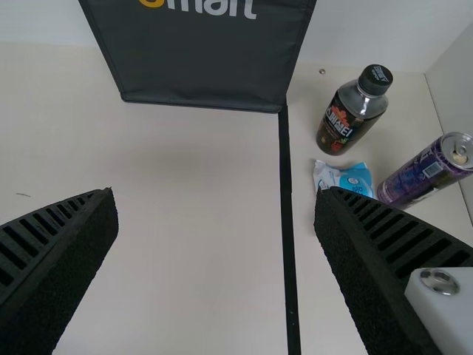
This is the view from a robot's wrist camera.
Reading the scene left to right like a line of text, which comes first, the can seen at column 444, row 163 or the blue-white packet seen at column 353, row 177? the blue-white packet
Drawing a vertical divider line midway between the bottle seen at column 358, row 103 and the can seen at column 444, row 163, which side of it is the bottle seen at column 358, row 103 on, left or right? left
